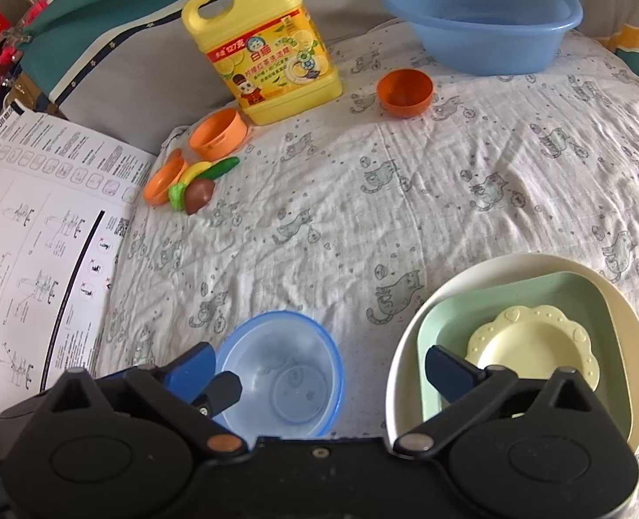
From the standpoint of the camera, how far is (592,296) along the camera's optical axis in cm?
16.4

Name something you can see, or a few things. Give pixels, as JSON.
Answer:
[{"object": "printed instruction sheet", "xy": [30, 251]}]

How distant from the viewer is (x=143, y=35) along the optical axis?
43.9 cm

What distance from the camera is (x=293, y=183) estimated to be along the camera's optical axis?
36.4 cm

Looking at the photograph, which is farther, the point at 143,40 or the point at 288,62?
the point at 143,40

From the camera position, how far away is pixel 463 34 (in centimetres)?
26.9

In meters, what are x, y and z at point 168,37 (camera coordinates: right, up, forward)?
(-0.276, 0.412, 0.451)

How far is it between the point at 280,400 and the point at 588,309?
0.242 meters

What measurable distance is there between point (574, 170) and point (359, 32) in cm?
40.8

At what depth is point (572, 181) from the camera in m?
0.223

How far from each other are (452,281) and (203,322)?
241 millimetres

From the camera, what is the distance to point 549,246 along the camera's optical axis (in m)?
0.208

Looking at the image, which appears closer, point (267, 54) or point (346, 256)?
point (346, 256)

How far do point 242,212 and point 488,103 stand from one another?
0.317 metres

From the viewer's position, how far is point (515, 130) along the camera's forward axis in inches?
10.84

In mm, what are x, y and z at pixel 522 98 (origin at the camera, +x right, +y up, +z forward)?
(235, 189, 292)

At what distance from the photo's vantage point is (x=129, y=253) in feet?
1.510

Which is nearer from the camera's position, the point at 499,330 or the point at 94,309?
the point at 499,330
